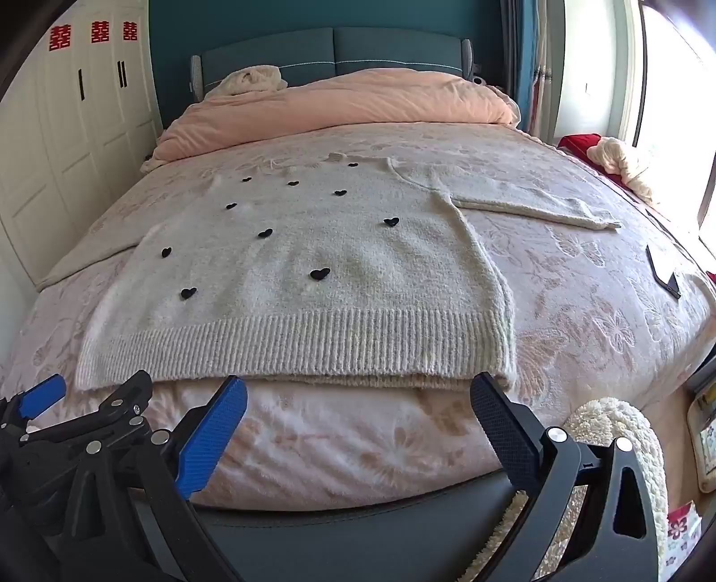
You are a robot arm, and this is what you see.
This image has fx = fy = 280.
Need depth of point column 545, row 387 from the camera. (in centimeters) 19 cm.
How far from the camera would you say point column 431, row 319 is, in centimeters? 22 cm.
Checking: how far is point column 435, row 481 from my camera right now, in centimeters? 17 cm.
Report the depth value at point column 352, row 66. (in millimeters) 1318 mm.
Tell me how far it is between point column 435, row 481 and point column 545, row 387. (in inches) 5 in.
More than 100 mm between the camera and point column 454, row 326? Yes.
